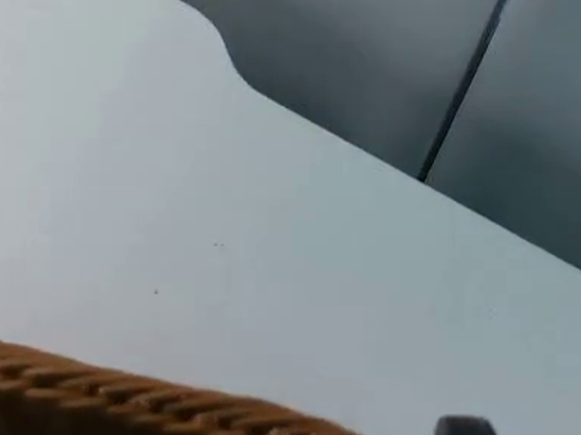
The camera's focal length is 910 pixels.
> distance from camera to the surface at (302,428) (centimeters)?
Depth: 35 centimeters.
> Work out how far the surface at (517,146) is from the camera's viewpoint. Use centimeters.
Maybe 56 centimeters.
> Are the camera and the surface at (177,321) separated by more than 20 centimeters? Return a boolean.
True
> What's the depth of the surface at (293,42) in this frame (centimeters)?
62 centimeters, roughly.
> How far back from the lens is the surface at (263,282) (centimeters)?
About 46 centimeters.
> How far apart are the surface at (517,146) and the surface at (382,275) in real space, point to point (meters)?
It's about 0.15 meters.
